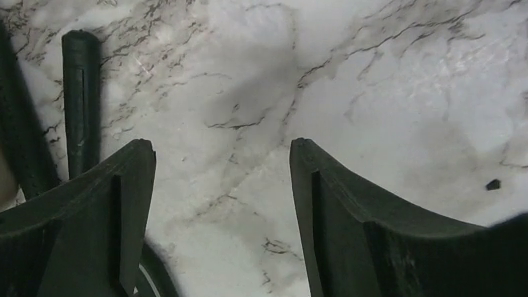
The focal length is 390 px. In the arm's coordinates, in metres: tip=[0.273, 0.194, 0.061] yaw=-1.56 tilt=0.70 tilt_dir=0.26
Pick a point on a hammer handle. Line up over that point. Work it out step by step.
Hammer handle: at (10, 110)
Spot straight below the gripper: (245, 120)
Gap right in the picture ~ -0.119 m
Gap up in the picture ~ 0.005 m
Picture right, in the arm's axes = (cos(yaw), sin(yaw)) = (cos(-1.56), sin(-1.56)) = (0.011, -1.000)
Picture up, in the arm's axes = (-sin(yaw), cos(yaw)) = (1.000, 0.011)
Move = gap right * picture right + gap up * picture up = -0.119 * (0.011, -1.000) + 0.005 * (1.000, 0.011) = (0.004, 0.119) m
Goal = tip + move = (0.273, 0.194) + (0.004, 0.119) = (0.277, 0.313) m
Length of the move = sqrt(0.004**2 + 0.119**2) = 0.119 m
Lined up already (within 0.02 m)? 0.119 >= 0.02, so no
